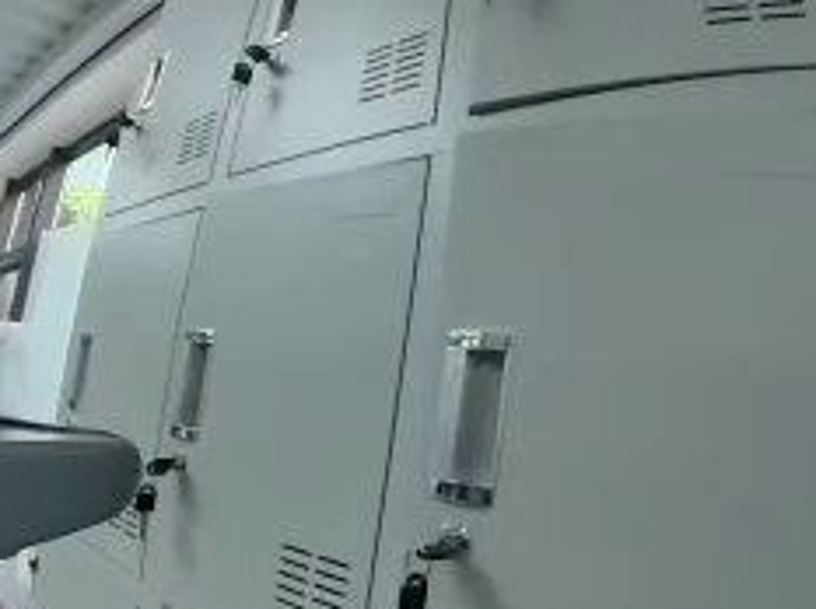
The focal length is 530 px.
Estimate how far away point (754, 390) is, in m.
0.243
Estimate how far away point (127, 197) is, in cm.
68.5
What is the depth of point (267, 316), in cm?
46.1
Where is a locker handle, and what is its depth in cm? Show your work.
Position in the image: (474, 390)
Edge pixels: (462, 503), (480, 329)
Span in pixels = sqrt((480 - 462)^2 + (503 - 329)^2) = 175 px
Actual span: about 10.9 cm
Depth = focal length * actual span / span in pixels = 530 * 10.9 / 175 = 33.0 cm
